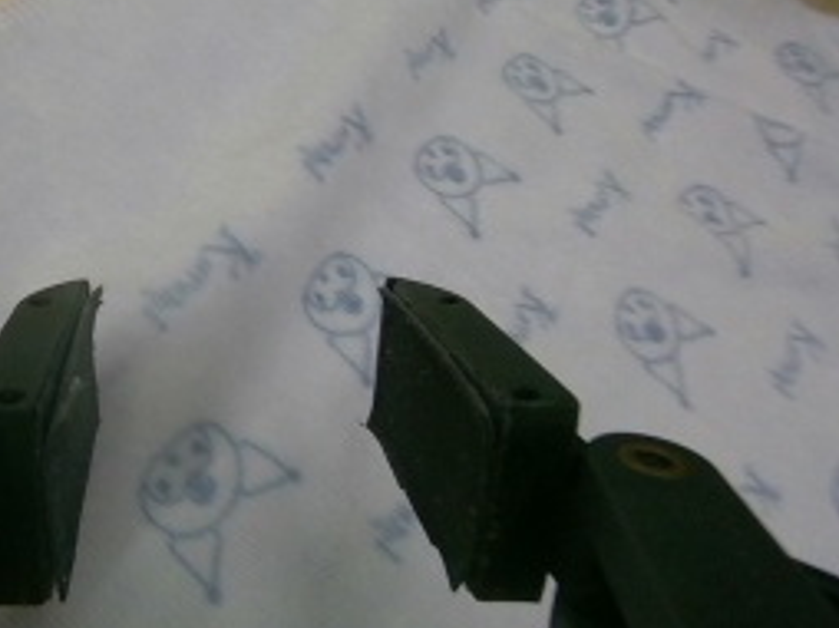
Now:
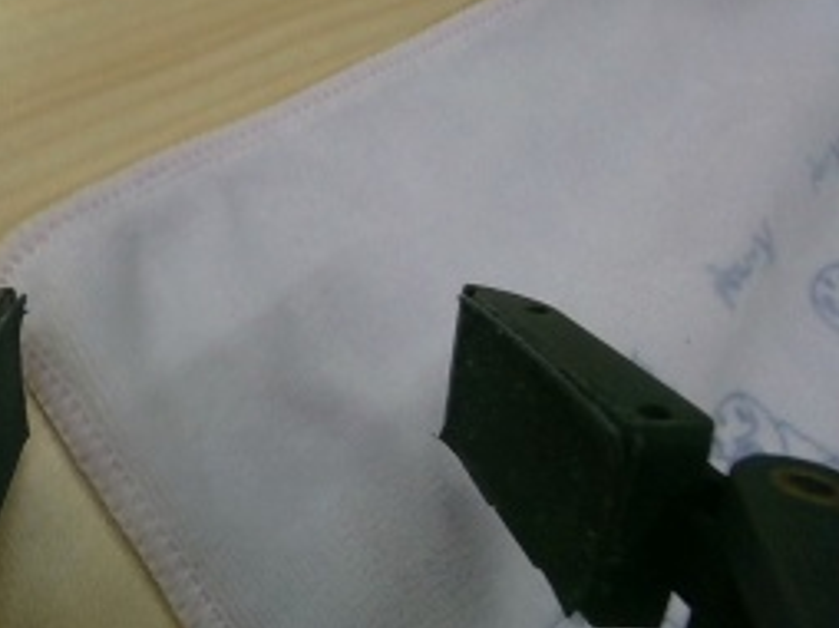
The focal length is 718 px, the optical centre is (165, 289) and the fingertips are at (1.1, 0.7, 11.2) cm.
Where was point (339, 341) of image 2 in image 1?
out of view
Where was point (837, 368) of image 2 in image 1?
[432, 222]
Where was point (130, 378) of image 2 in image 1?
out of view
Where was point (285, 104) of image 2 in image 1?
out of view
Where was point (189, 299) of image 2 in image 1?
out of view
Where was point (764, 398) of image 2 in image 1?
[365, 254]
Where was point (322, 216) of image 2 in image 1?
out of view
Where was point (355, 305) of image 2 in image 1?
out of view
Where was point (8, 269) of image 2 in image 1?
out of view
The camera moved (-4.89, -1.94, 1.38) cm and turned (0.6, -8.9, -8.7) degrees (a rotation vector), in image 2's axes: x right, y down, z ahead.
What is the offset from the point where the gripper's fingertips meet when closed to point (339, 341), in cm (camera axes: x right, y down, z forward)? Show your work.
Same point in image 1: out of view, so can't triangulate
Estimated depth ≈ 13.0 cm
Right of the camera = (x − centre x) × depth / focal length = (339 − 165) × 13.0 / 718 = 3.2 cm
Down from the camera = (y − centre y) × depth / focal length = (341 − 289) × 13.0 / 718 = 0.9 cm
From the fingertips = (right, down, depth) − fingertips = (3.2, 0.9, 13.0) − (1.1, 0.7, 11.2) = (2.1, 0.2, 1.8) cm
If I closed now, would that point be between the fingertips? no
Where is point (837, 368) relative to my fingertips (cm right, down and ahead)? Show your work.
Same point in image 1: (432, 222)
Lens distortion: small
Without the rotation = (432, 222) rotated by (-0.6, 8.9, 8.7) degrees = (575, 278)
Disparity in x = 575 − 837 = -262 px
Pixels from centre = 575 − 165 = 410 px
Depth = (focal length × move right − pixels from centre × move ahead) / disparity = (718 × (-4.89) − 410 × 1.38) / (-262) = (-3511.02 − 565.8) / (-262) = -4076.82 / (-262) = 15.6 cm
Right of the camera ≈ 14.8 cm
Down from the camera ≈ 1.7 cm
From the fingertips = (right, down, depth) − fingertips = (14.8, 1.7, 15.6) − (1.1, 0.7, 11.2) = (13.7, 1.0, 4.4) cm
If I closed now, would that point be between the fingertips? no
